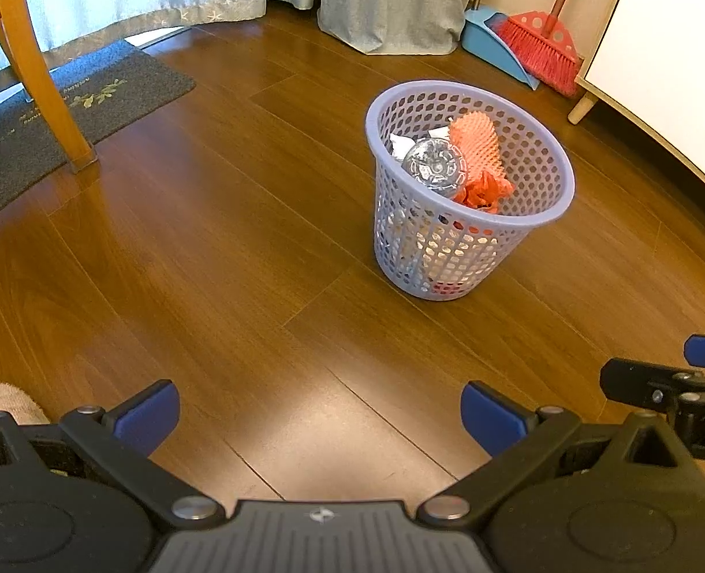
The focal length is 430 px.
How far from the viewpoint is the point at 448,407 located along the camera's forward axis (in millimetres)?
501

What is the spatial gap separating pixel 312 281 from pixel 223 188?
8.57 inches

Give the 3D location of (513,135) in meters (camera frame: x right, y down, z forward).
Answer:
(0.212, -0.195, 0.510)

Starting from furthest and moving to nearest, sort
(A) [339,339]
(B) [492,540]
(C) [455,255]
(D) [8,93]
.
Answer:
(D) [8,93] → (A) [339,339] → (C) [455,255] → (B) [492,540]

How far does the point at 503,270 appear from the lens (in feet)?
2.044

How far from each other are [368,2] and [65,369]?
0.959 metres

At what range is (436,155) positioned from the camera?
0.396m

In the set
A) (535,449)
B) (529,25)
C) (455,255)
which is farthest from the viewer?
(529,25)

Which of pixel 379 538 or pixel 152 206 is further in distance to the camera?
pixel 152 206

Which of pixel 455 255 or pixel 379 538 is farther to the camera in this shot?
pixel 455 255

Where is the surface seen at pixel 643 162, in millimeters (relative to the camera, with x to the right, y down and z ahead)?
(745, -310, 877)

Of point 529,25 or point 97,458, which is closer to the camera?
point 97,458

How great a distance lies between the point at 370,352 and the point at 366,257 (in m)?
0.143

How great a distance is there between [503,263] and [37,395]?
2.238 ft

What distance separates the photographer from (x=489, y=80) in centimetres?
93.8

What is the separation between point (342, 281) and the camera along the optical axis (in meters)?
0.576

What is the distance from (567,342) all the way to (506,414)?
546 mm

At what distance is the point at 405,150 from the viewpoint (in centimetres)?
50.3

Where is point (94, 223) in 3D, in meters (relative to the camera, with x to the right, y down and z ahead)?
(-0.395, -0.098, 0.573)

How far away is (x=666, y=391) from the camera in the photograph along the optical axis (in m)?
0.188

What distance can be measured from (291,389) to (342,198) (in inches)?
12.19

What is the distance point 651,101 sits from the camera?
709 mm

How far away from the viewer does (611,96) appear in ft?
2.528
